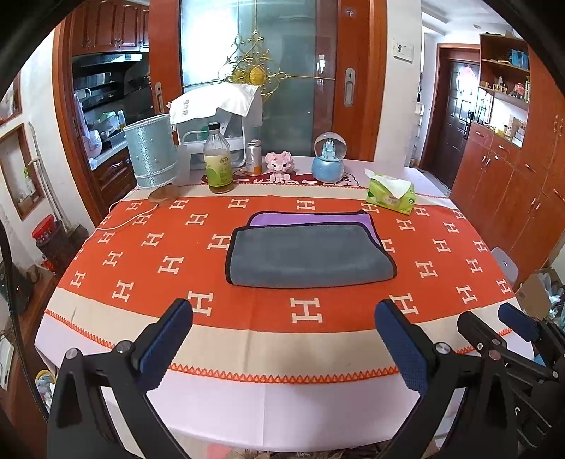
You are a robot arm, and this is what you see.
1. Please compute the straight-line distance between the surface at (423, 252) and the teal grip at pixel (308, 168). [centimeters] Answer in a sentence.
The camera can't see the teal grip from here.
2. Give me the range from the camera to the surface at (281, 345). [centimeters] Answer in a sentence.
I'd estimate 28.1 centimetres.
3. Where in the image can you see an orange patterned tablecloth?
(141, 247)
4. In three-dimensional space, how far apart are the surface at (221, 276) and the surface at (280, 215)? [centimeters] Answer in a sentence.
I'd say 20.1 centimetres.
